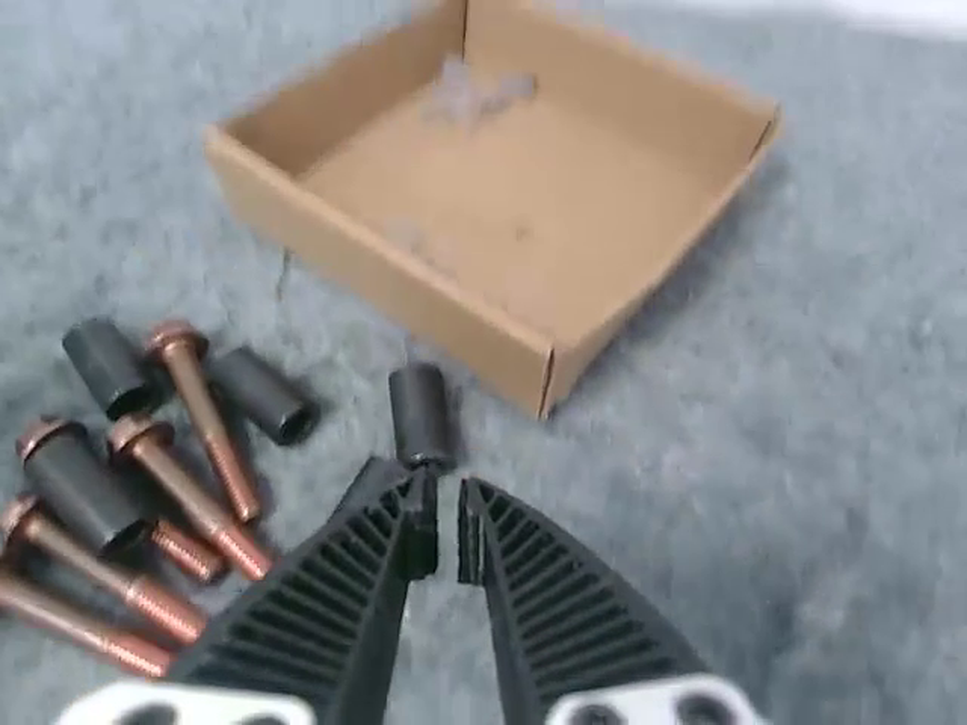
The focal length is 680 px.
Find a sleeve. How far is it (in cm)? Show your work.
Location: (420, 416)
Opposite edges: (393, 421), (450, 414)
Apparent size = √((450 − 393)² + (421 − 414)²) = 57 px
Physical size ≈ 1.8 cm
Depth = focal length × physical size ÷ apparent size = 680 × 1.8 ÷ 57 = 21.5 cm
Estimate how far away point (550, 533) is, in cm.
10.6
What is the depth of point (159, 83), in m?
0.351
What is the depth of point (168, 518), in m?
0.209
